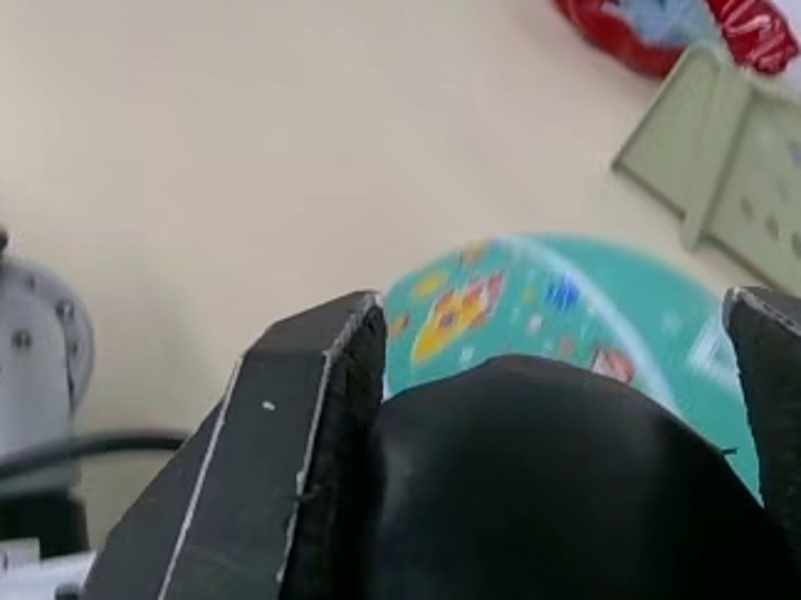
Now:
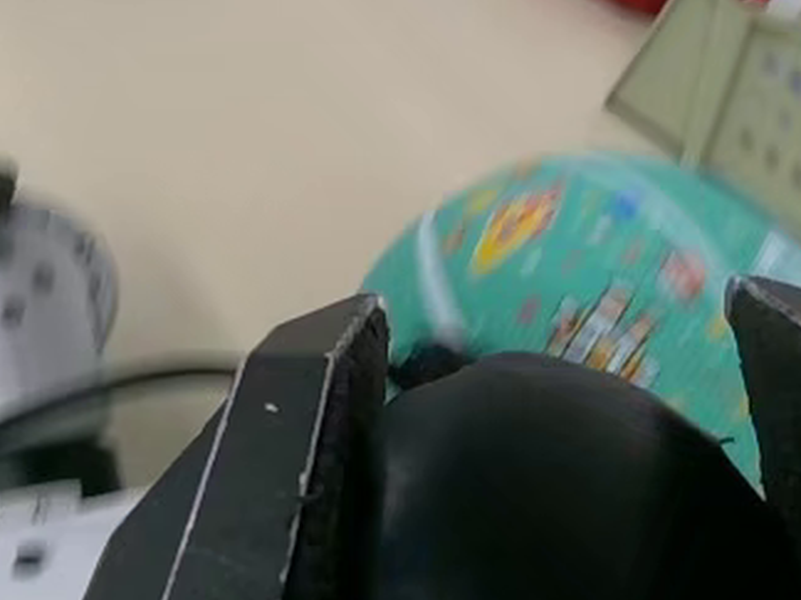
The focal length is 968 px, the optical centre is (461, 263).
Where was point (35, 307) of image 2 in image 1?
[13, 367]
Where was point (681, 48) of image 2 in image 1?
[685, 116]
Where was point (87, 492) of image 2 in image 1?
[47, 553]
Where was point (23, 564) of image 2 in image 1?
out of view
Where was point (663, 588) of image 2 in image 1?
on the gripper
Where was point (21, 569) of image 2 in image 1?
out of view
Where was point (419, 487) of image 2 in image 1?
on the gripper
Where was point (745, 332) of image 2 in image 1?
on the gripper
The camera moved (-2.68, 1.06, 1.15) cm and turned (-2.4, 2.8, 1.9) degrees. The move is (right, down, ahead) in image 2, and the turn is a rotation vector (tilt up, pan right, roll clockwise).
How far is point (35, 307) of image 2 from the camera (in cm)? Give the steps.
In image 1: (13, 367)
Lens distortion: small
Corrected for the turn = (13, 367) rotated by (2.4, -2.8, -1.9) degrees = (-41, 344)
Parallax in x = -41 - 35 = -76 px
Pixels from centre = -41 - 461 = -502 px
Depth = (focal length · move right - pixels from centre · move ahead) / parallax = (968 · (-2.68) - (-502) · 1.15) / (-76) = (-2594.24 - (-577.3)) / (-76) = -2016.94 / (-76) = 26.5 cm
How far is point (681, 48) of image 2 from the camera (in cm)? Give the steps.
In image 1: (685, 116)
Lens distortion: small
Corrected for the turn = (685, 116) rotated by (2.4, -2.8, -1.9) degrees = (632, 69)
Parallax in x = 632 - 681 = -49 px
Pixels from centre = 632 - 461 = 171 px
Depth = (focal length · move right - pixels from centre · move ahead) / parallax = (968 · (-2.68) - 171 · 1.15) / (-49) = (-2594.24 - 196.65) / (-49) = -2790.89 / (-49) = 57.0 cm
